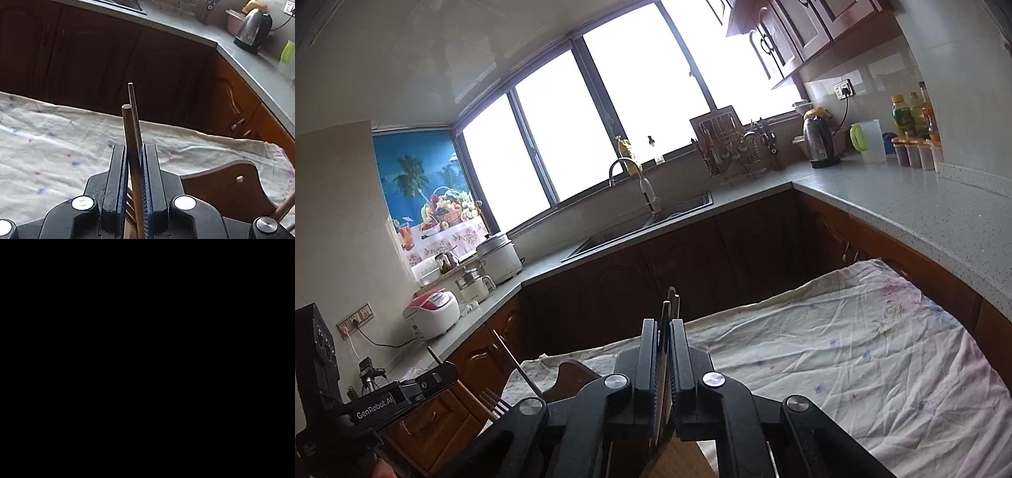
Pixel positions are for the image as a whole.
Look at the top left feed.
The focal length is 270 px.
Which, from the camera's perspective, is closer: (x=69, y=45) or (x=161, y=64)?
(x=69, y=45)

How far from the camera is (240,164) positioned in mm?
201

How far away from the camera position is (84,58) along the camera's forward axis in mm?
1155

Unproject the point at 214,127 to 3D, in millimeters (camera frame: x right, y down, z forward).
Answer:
(282, 38, 1105)

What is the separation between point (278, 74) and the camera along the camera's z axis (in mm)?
1121

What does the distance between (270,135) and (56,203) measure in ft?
2.239

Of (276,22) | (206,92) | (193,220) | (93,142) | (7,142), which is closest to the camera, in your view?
(193,220)

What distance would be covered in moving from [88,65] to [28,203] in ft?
3.140

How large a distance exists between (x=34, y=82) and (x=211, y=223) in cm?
126.0

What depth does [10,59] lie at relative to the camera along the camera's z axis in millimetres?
1097

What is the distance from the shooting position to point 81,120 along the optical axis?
44.7 centimetres

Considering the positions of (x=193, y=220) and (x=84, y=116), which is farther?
(x=84, y=116)

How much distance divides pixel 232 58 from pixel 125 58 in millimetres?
473

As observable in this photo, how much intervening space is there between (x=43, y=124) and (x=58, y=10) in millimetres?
776

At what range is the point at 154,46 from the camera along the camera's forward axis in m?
1.164

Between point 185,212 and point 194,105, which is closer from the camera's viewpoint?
point 185,212

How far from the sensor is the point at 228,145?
1.806 ft

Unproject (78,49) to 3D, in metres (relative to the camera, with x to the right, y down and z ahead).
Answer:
(-0.304, -0.305, 1.126)

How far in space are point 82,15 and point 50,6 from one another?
0.483 ft

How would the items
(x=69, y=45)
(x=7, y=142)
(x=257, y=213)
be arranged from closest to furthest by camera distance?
(x=257, y=213) < (x=7, y=142) < (x=69, y=45)

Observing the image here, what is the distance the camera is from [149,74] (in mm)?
1245

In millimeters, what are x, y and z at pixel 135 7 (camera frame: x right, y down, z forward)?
(-55, -533, 1197)

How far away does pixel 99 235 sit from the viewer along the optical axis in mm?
71
